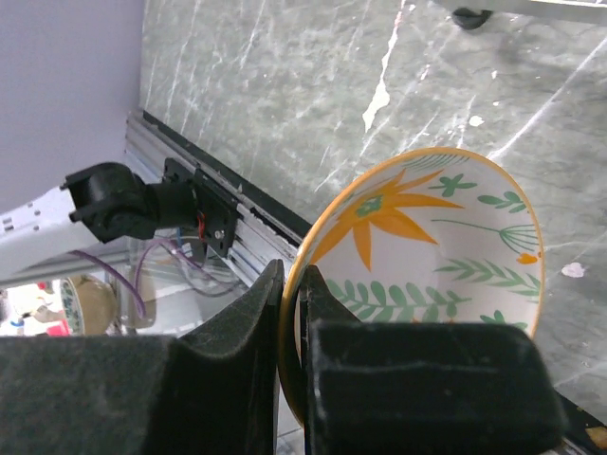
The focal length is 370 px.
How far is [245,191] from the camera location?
452 millimetres

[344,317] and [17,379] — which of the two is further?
[344,317]

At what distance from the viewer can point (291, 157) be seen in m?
0.38

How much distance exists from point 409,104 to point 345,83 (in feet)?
0.22

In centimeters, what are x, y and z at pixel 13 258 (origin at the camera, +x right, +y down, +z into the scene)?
(-32.4, 3.6, 40.2)

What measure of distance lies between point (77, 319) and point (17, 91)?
52.8 centimetres

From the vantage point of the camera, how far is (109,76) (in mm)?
637

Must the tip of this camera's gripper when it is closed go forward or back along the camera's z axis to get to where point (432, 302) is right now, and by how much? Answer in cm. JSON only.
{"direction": "forward", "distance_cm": 3.2}

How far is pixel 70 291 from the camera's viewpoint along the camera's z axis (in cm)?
86.0

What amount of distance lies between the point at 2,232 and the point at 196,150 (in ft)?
0.79

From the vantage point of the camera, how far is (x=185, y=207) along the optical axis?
1.621 ft

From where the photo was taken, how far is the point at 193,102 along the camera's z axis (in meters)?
0.51

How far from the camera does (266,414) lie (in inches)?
3.51

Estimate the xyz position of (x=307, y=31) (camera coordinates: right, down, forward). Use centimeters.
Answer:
(-0.3, -17.7, 33.9)

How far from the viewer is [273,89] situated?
1.262 ft

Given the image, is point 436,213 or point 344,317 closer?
point 344,317

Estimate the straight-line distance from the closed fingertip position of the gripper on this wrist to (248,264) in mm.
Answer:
313

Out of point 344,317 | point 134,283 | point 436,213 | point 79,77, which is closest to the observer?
point 344,317

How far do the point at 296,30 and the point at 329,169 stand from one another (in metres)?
0.14

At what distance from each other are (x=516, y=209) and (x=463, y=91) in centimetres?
12.4

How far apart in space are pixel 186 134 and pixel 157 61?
0.473ft

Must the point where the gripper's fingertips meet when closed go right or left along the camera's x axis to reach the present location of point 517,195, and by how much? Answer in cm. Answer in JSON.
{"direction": "right", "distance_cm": 8.5}

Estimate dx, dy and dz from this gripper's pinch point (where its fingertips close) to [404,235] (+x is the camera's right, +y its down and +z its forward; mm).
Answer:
(47, -12, 24)

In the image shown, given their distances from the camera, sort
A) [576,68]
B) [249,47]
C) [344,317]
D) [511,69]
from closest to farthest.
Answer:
[344,317] → [576,68] → [511,69] → [249,47]

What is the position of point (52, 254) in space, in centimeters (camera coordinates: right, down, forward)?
(-29.4, 3.4, 42.0)

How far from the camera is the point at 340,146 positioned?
1.071 ft
